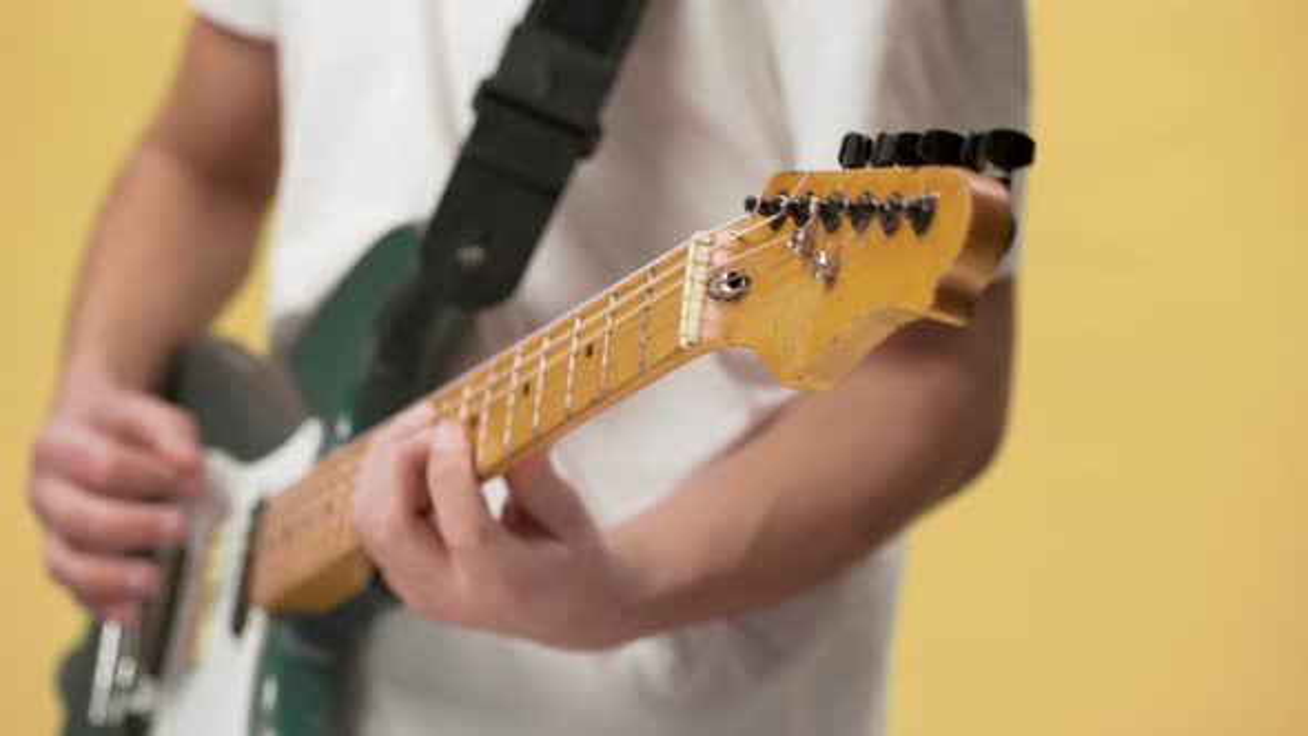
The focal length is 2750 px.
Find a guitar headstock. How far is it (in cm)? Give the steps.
Pixel: (852, 262)
Edge pixels: (703, 318), (1009, 207)
Size in pixels = √((1009 - 703)² + (318 - 207)²) = 326 px
Physical size ≈ 16.4 cm
Distance = focal length × physical size / size in pixels = 2750 × 16.4 / 326 = 138.3 cm
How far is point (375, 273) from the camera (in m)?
1.97
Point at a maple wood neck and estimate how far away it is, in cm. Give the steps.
Pixel: (683, 313)
Edge pixels: (251, 553), (1003, 187)
Size in pixels = √((1003 - 251)² + (553 - 187)²) = 836 px
Physical size ≈ 44.0 cm
Distance = focal length × physical size / size in pixels = 2750 × 44.0 / 836 = 144.7 cm
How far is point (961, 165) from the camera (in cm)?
132.0
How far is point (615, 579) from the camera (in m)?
1.77
